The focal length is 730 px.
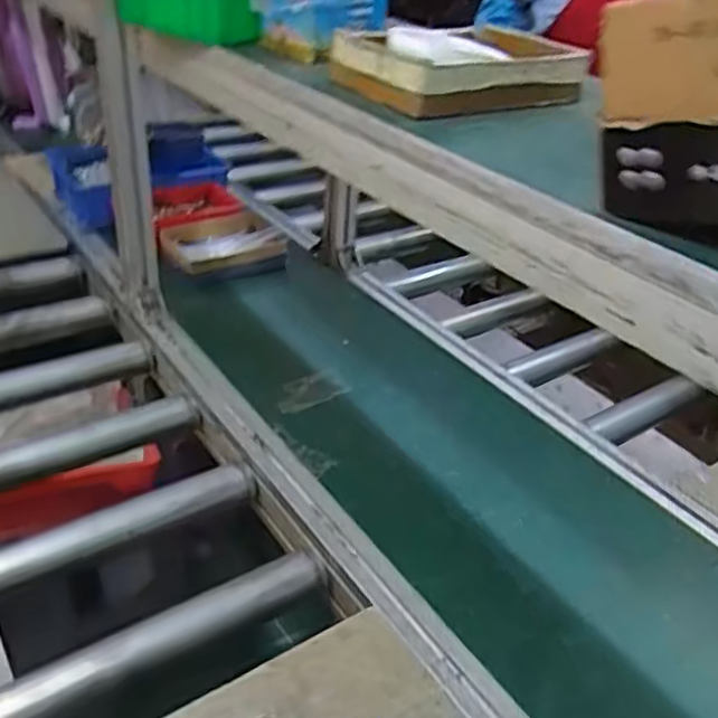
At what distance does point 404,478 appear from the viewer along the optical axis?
0.81 meters

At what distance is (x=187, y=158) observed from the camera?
1431 mm

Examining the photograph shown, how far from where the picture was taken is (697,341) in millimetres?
368

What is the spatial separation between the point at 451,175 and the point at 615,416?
1.983 ft

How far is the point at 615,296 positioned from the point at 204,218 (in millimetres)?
1032

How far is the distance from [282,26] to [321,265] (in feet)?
1.96

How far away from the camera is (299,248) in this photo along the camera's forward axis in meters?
1.26

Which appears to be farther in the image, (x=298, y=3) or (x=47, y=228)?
(x=47, y=228)

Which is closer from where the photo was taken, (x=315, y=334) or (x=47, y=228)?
(x=315, y=334)

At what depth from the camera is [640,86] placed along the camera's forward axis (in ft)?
1.20

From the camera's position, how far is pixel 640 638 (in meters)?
0.70

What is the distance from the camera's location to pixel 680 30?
344mm

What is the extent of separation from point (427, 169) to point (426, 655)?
40.1cm

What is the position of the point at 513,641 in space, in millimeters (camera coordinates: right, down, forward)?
(137, 249, 646)

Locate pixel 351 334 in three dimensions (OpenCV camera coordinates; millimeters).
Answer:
(-11, -35, 1078)

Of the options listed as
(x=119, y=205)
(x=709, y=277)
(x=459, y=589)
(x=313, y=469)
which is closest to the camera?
(x=709, y=277)

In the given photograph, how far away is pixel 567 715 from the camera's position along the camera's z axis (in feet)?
1.96

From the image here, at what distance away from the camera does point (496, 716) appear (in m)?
0.58

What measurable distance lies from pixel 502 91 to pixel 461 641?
46.3cm

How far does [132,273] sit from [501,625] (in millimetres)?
825

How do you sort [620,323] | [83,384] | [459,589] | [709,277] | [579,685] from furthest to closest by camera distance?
[83,384] → [459,589] → [579,685] → [620,323] → [709,277]

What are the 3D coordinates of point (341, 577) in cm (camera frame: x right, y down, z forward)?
(-1.7, 21.4, 71.5)

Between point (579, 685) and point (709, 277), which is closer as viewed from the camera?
point (709, 277)
